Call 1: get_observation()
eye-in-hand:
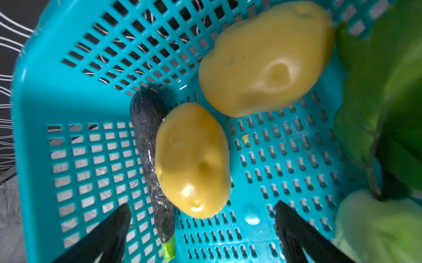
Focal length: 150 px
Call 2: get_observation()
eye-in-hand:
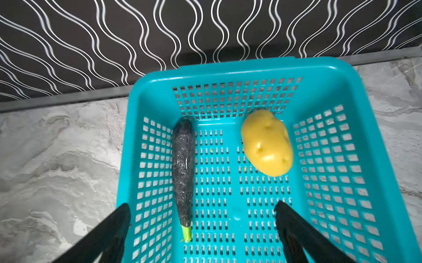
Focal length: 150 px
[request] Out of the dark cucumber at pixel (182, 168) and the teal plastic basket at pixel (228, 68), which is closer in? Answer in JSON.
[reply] {"result": "teal plastic basket"}
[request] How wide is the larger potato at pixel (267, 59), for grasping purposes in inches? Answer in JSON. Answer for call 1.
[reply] {"result_in": 2.4}
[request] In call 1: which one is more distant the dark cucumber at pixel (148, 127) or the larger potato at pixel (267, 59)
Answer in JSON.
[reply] {"result": "dark cucumber"}
